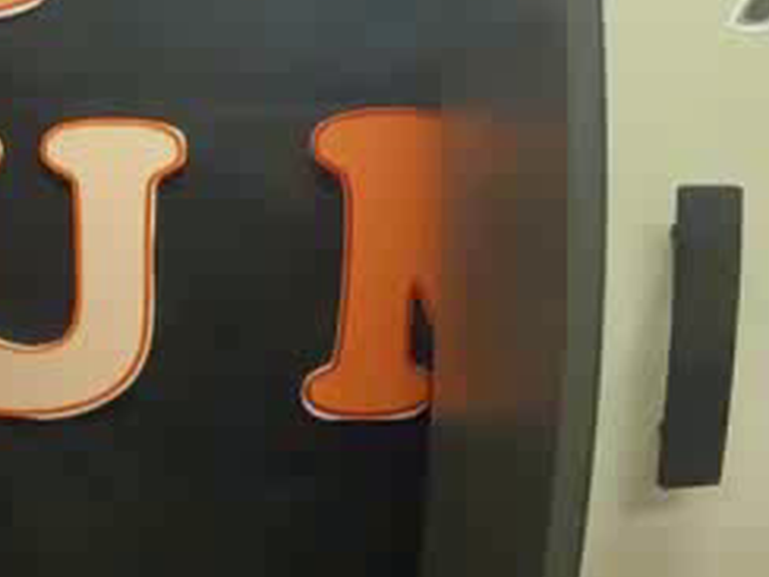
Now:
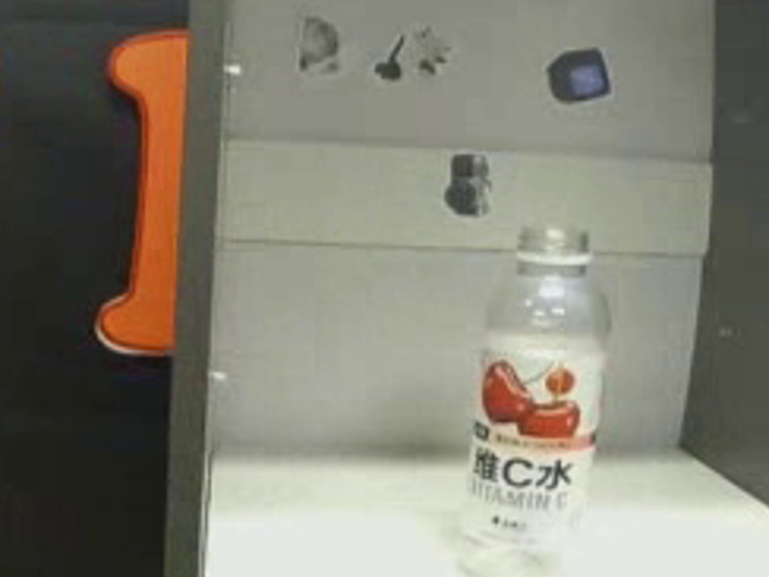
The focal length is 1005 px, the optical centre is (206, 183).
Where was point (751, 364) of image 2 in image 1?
out of view
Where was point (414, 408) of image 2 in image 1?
hidden
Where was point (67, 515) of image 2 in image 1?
out of view
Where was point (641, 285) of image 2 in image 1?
out of view
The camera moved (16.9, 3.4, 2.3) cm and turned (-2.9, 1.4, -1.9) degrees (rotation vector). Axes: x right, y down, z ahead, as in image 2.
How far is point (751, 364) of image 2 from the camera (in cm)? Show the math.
Same point in image 1: out of view, so can't triangulate
Estimated depth ≈ 62.1 cm
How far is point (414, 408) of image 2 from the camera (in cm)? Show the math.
Same point in image 1: hidden, so can't triangulate
Estimated depth ≈ 73.7 cm
